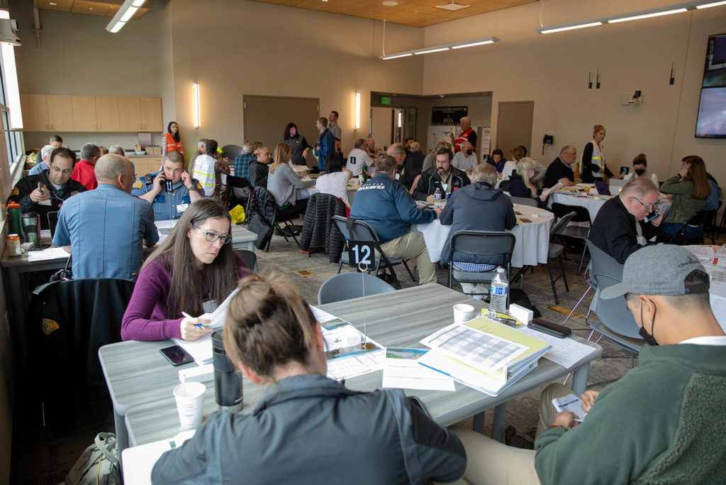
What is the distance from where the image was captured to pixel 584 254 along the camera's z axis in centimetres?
604

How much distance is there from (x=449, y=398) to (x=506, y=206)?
2.93m

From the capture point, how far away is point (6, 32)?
491 cm

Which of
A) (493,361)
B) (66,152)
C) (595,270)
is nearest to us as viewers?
(493,361)

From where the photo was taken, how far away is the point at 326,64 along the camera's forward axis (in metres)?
11.9

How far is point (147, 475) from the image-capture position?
4.05ft

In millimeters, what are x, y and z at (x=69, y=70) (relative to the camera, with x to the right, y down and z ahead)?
(-6067, -3542, 10164)

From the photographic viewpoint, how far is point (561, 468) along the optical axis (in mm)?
1235

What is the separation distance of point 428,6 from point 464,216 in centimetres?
803

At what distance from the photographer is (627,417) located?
44.4 inches

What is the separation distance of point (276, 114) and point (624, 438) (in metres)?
11.0

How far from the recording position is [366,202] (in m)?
4.77

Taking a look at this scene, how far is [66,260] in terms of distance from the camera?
3.30 metres

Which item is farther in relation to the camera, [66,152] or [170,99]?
[170,99]

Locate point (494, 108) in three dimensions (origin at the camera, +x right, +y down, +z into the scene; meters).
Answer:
(3.15, -3.21, 11.80)

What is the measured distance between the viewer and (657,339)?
4.72 ft

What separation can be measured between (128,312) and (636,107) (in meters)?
9.95

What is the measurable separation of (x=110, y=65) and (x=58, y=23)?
1.16 meters

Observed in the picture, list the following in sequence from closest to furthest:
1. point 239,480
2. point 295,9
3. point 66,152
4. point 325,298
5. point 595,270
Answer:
point 239,480, point 325,298, point 595,270, point 66,152, point 295,9

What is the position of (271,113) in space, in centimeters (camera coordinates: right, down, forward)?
(-209, -294, 1121)

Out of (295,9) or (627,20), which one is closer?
(627,20)

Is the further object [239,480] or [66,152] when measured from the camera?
[66,152]

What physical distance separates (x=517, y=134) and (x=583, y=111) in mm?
1661
